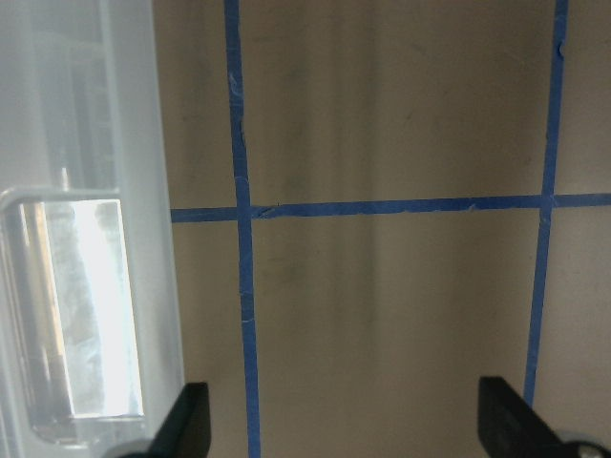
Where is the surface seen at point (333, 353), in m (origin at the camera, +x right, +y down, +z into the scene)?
(0.021, 0.100, 0.358)

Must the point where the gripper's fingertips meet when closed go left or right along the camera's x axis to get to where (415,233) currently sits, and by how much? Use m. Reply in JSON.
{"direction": "right", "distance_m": 0.072}

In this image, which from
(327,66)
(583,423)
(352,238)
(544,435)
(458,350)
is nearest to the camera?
(544,435)

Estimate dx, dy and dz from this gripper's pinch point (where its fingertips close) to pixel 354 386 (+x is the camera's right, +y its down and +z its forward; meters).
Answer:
(0.027, 0.072, 0.205)

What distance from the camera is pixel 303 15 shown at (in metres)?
0.304

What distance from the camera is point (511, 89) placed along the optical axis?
0.330 meters

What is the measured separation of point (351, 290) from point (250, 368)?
0.333 feet

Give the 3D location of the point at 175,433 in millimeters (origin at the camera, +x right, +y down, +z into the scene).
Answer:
(-34, 52, 114)

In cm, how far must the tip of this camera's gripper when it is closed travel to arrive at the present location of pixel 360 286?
19.1

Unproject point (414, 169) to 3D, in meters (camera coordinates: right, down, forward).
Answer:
(0.081, -0.045, 0.334)

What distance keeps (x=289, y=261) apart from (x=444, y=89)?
0.171 meters

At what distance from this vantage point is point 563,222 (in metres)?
0.356

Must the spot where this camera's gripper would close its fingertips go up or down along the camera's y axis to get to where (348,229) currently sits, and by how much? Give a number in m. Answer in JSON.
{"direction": "up", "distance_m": 0.057}

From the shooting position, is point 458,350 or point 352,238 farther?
point 458,350

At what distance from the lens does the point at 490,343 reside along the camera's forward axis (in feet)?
1.218

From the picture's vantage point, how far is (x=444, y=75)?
12.71 inches

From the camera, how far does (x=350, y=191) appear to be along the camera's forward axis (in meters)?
0.333

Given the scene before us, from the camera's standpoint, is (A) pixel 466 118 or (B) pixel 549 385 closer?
(A) pixel 466 118

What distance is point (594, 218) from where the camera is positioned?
1.176 feet

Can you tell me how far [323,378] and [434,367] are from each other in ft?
0.309

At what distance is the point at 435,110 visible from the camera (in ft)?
1.074

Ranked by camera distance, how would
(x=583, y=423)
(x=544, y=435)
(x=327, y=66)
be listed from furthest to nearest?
(x=583, y=423), (x=327, y=66), (x=544, y=435)

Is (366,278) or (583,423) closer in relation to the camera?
(366,278)

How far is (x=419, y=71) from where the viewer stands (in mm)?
320

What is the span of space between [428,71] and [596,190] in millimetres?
169

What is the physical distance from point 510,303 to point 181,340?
266mm

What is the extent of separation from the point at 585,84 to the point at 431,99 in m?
0.122
